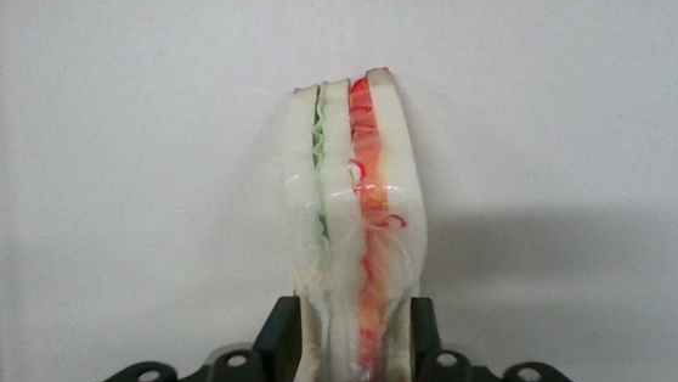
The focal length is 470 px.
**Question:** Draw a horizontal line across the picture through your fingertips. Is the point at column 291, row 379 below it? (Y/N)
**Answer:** Y.

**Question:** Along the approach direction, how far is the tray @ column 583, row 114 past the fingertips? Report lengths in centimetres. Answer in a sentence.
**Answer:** In the gripper's forward direction, the gap from the tips to the tray @ column 583, row 114 measures 7.6 centimetres.

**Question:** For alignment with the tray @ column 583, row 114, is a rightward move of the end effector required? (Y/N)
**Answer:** Y

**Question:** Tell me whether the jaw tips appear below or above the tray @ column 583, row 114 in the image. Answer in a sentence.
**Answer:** The jaw tips appear below the tray @ column 583, row 114 in the image.

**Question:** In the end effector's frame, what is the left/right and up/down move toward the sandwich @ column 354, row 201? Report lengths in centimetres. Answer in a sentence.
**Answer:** The in-plane displacement from the gripper axis to the sandwich @ column 354, row 201 amounts to 0.1 centimetres left and 4.1 centimetres up.

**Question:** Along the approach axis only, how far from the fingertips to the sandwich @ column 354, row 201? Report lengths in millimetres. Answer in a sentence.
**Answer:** For the fingertips to be even with the sandwich @ column 354, row 201, the arm must advance 5 millimetres.

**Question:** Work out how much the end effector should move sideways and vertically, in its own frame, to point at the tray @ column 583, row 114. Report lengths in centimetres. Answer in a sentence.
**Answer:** To line the gripper up with the tray @ column 583, row 114 in its own frame, it should move 10.5 centimetres right and 6.7 centimetres up.

